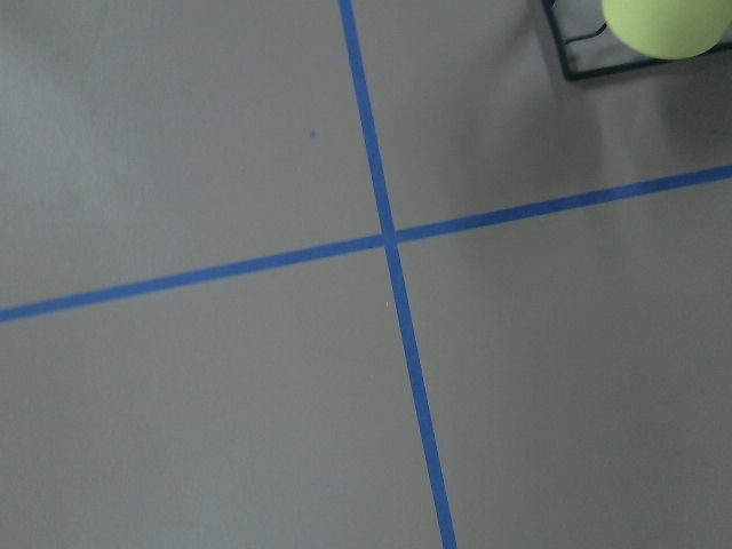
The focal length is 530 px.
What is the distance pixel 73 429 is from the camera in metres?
0.413

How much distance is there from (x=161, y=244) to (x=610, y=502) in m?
0.391

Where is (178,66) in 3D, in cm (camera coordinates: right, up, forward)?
(-15.1, 17.0, 42.8)

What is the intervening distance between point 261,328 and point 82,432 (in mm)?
161

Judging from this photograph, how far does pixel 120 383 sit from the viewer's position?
1.357 feet

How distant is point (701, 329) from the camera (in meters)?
0.393

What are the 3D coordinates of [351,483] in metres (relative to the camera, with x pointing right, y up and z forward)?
(-0.011, -0.155, 0.399)

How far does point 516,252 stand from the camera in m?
0.404

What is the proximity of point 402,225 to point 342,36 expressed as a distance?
160 mm

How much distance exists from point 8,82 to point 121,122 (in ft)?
0.343

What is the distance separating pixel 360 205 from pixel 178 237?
0.146m

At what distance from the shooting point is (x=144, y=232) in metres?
0.421

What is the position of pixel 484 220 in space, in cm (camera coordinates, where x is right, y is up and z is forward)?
(9.1, 4.3, 40.7)

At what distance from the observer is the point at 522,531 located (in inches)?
15.35

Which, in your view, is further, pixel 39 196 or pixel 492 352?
pixel 39 196

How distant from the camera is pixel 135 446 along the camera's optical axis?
0.410 meters

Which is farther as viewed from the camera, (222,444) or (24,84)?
(24,84)

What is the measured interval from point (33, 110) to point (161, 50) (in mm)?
116

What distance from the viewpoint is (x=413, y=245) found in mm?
409

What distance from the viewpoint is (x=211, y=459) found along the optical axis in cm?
40.6

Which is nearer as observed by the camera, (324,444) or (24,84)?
(324,444)
